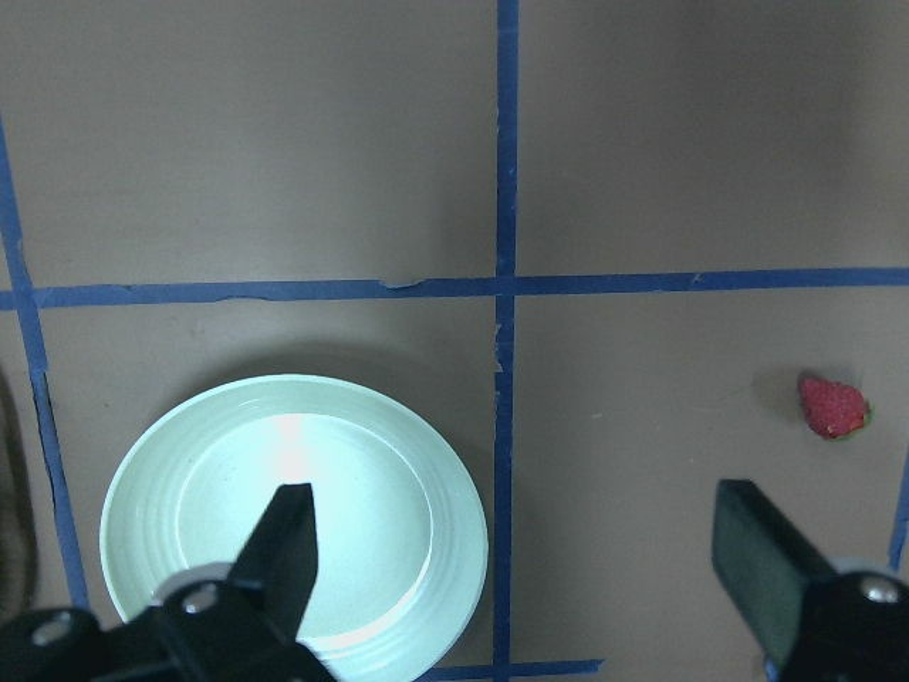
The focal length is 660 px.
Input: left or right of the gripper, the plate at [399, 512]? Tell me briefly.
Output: Compared with the jaws, the plate at [399, 512] is off to the left.
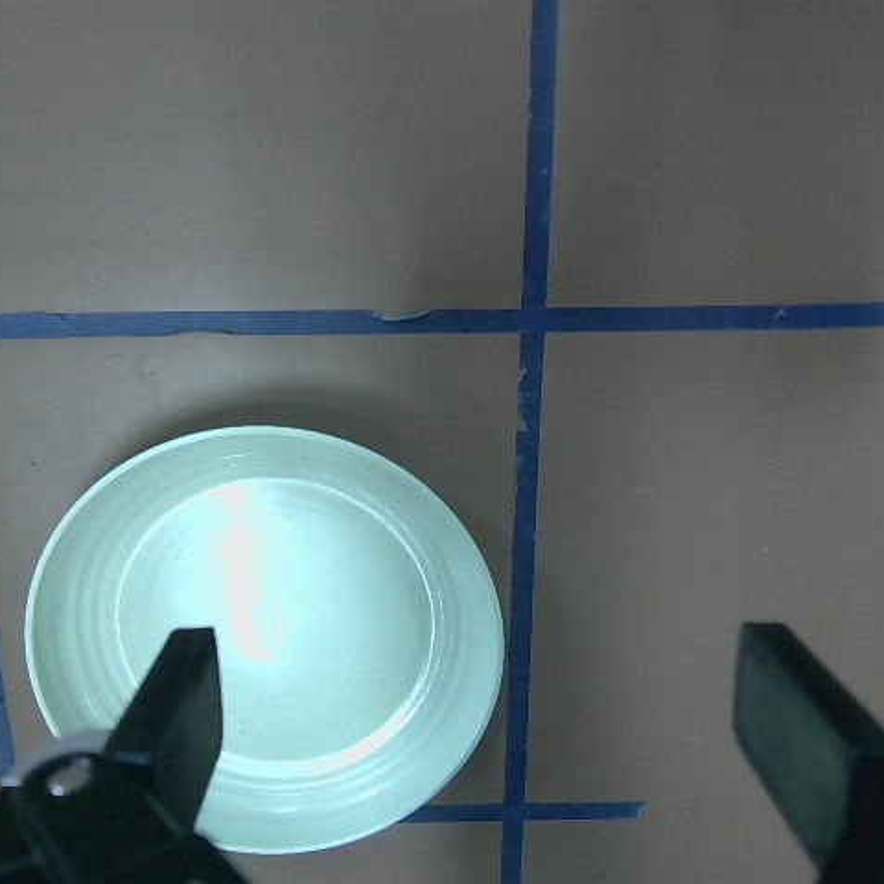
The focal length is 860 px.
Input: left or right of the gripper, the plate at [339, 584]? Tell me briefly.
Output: Compared with the jaws, the plate at [339, 584] is off to the left.
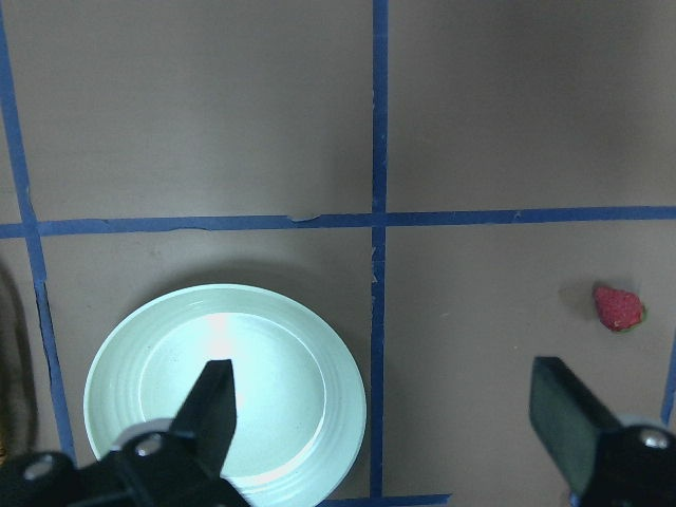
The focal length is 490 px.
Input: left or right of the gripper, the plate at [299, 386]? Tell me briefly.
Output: Compared with the jaws, the plate at [299, 386] is off to the left.
